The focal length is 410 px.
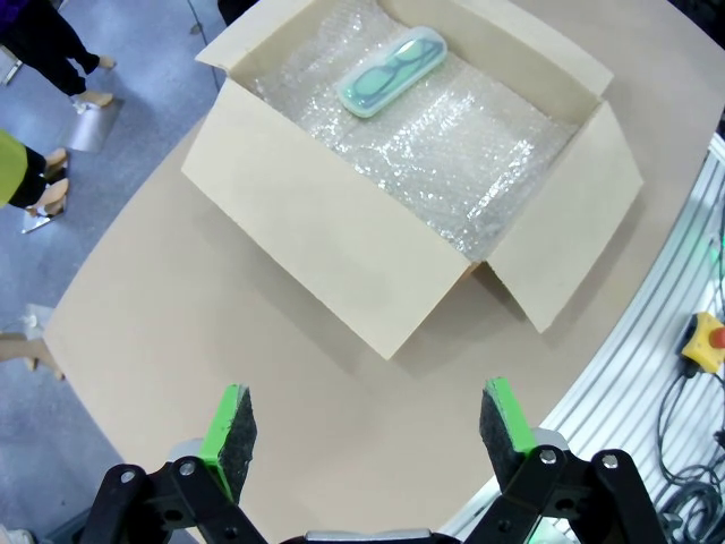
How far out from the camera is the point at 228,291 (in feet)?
1.595

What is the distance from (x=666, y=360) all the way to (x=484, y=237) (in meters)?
0.437

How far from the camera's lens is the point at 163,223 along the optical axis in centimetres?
51.2

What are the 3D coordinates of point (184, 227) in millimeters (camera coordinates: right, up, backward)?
(-236, 67, -507)

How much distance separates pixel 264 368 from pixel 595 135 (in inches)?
17.93

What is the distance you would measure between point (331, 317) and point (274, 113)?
0.236m

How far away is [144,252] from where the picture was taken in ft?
1.667

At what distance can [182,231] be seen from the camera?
506 mm

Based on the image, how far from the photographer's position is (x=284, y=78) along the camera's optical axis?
492 mm

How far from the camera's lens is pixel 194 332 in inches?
19.00

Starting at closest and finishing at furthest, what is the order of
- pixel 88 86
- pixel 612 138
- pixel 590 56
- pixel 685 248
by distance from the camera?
pixel 612 138 < pixel 590 56 < pixel 685 248 < pixel 88 86

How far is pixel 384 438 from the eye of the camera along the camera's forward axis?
0.443 meters

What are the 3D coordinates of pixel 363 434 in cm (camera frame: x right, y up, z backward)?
(0.1, -17.8, -44.6)

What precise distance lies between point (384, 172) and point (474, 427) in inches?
12.40

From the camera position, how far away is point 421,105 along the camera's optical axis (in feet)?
1.619

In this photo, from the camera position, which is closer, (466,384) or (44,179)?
(466,384)

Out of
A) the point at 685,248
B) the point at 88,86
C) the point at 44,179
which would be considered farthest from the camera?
the point at 88,86

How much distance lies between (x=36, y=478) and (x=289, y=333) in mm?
1906

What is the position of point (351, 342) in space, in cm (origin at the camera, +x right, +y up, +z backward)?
(-1.2, -7.3, -46.3)

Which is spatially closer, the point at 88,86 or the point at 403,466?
the point at 403,466

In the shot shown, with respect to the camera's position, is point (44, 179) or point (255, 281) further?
point (44, 179)

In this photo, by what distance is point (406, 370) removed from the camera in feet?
1.485

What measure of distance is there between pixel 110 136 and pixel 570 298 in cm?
193.1
